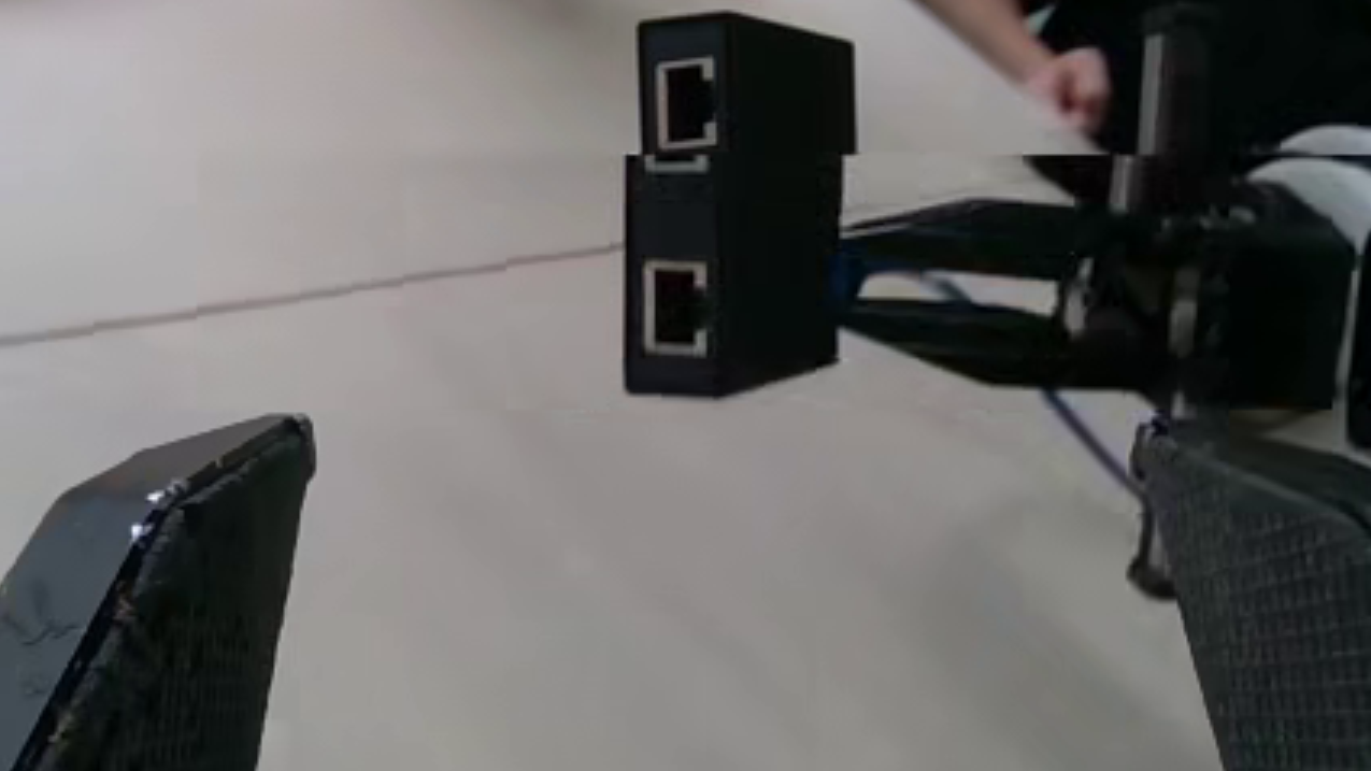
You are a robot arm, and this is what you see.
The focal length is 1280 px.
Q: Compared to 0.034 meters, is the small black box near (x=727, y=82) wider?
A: No
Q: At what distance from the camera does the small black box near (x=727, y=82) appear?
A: Approx. 18.9 centimeters
